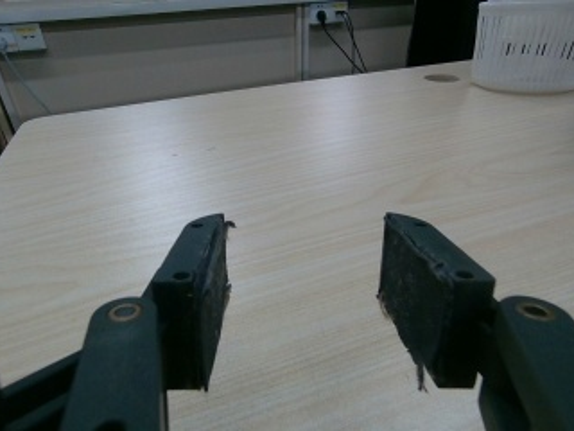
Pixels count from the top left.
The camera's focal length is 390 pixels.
- Depth to the basket at column 542, row 43, please. Use a full sentence.
- The basket at column 542, row 43 appears at a camera distance of 0.457 meters.
- depth from camera for the spot at pixel column 537, row 216
Use a full sentence.
- Seen from the camera, the spot at pixel column 537, row 216 lies at a depth of 0.250 meters.
- What's the z-distance of the spot at pixel column 235, row 351 from the camera? Use a full sentence.
- The spot at pixel column 235, row 351 has a depth from the camera of 0.162 meters.
- More than 0.54 meters between the camera and the spot at pixel column 291, row 133? Yes or no?
- No
